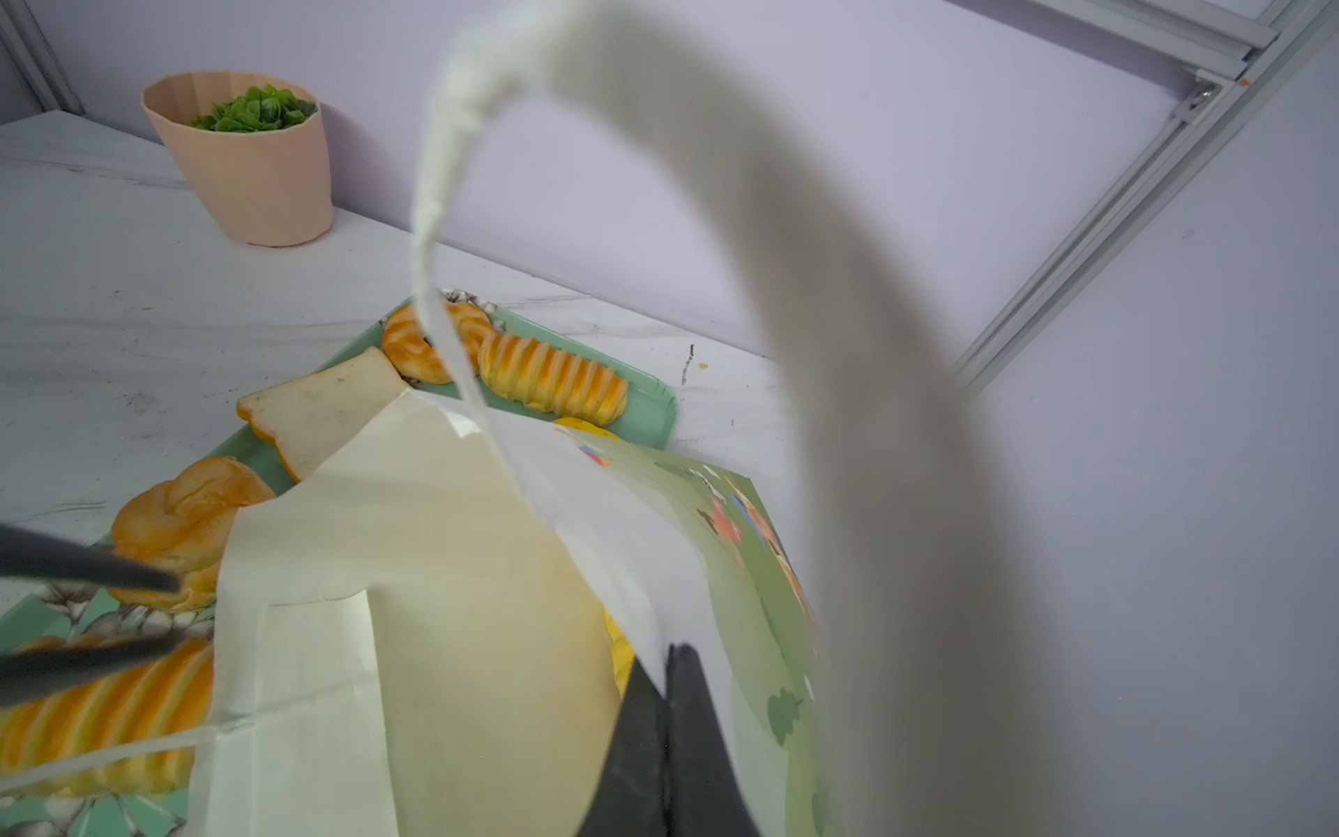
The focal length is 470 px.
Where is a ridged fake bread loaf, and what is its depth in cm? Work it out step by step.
Position in the image: (532, 373)
Edge pixels: (478, 353), (625, 409)
Size in the image = √((625 - 478)² + (409 - 353)²) = 157 px
True size ≈ 14.4 cm
Distance from the camera = focal length · true size / size in the image = 470 · 14.4 / 157 = 43.1 cm
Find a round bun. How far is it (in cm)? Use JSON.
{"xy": [406, 347], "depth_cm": 43.9}
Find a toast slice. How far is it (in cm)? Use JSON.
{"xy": [309, 413], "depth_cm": 37.2}
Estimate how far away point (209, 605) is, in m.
0.29
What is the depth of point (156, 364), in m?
0.40
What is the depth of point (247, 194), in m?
0.46
